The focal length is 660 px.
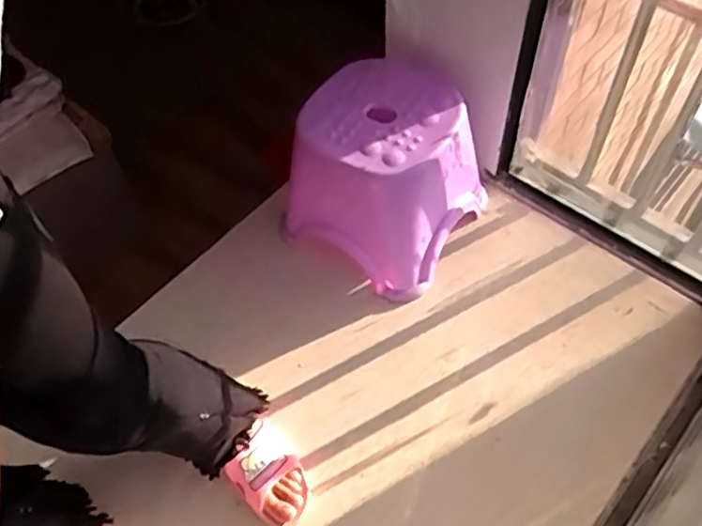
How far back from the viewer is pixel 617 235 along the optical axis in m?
1.123

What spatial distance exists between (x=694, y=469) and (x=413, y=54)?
0.733 metres

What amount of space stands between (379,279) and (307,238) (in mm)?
144

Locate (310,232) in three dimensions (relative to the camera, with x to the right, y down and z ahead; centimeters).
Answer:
(-6.7, -5.0, 108.0)

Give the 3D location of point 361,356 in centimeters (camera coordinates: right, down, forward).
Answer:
(1.7, 14.7, 103.8)

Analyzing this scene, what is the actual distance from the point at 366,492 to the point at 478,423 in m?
0.196

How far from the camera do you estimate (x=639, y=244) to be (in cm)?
112.2

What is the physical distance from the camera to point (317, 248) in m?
1.104

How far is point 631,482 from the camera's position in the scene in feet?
3.009

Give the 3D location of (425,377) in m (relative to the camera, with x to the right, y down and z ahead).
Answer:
(0.117, 0.179, 1.034)

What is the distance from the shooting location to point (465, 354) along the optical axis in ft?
3.435

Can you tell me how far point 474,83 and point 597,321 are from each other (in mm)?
435

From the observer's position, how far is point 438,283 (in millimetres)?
1079

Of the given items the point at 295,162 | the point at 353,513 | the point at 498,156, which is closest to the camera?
the point at 353,513

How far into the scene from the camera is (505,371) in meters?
1.015

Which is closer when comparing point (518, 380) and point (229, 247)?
point (518, 380)

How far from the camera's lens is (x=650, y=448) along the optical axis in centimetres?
94.0

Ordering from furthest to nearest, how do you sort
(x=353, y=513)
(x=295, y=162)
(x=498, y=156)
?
(x=498, y=156), (x=295, y=162), (x=353, y=513)

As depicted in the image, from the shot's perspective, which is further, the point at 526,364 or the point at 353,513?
the point at 526,364

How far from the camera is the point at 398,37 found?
1062 mm

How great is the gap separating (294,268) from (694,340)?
64.6 cm

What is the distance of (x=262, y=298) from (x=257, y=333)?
6.2 centimetres

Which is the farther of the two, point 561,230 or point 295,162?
point 561,230
